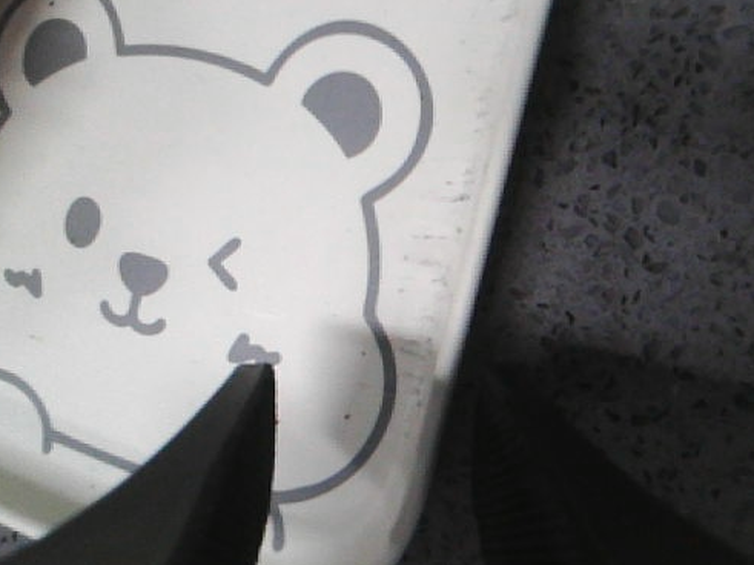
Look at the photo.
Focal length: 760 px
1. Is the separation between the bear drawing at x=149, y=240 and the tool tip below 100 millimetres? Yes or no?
Yes.
